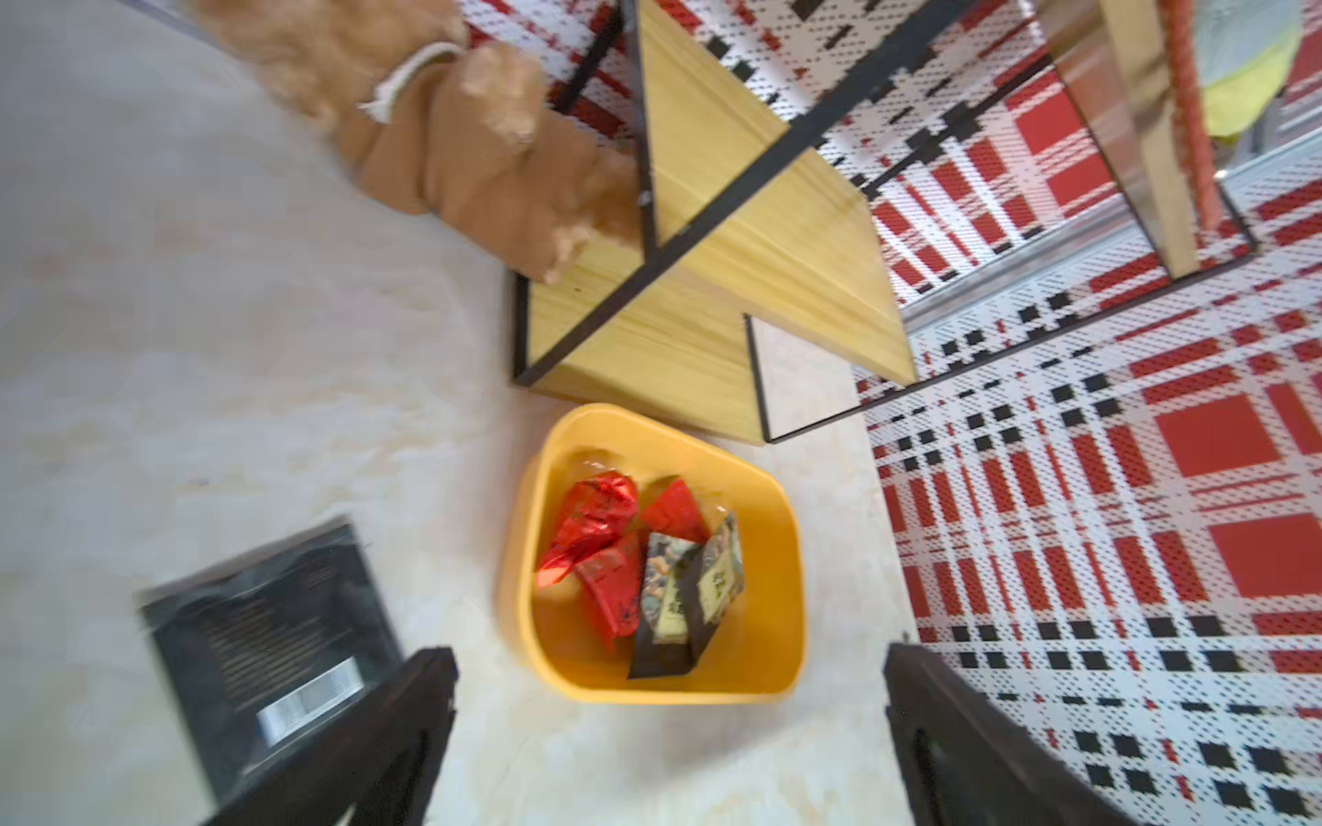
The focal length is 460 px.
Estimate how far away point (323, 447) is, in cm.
25.6
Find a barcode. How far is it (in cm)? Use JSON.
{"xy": [328, 690], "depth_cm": 22.4}
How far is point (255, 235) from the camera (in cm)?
26.7
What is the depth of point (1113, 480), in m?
0.54
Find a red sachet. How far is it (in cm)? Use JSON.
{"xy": [599, 509], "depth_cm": 29.8}
